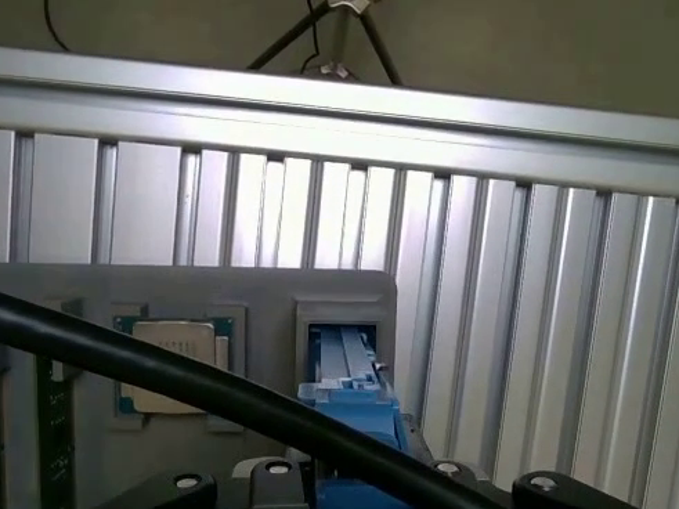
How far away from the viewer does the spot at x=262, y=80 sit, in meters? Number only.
0.256
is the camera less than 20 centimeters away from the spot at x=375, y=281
nope
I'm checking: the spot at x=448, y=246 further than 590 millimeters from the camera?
nope
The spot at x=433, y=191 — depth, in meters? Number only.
0.267
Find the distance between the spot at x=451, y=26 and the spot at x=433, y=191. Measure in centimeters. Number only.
99.6
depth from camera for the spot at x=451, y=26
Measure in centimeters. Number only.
114.6
